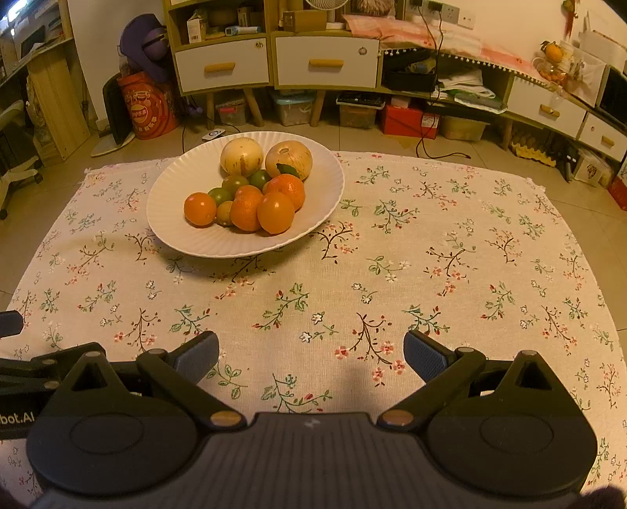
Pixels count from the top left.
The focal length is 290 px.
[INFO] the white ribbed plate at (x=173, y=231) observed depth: 0.252 metres
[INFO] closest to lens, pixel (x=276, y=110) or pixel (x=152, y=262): Pixel (x=152, y=262)
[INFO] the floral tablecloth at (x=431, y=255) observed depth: 0.269 metres
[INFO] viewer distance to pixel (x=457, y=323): 0.222 metres
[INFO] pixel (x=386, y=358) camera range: 0.208 metres
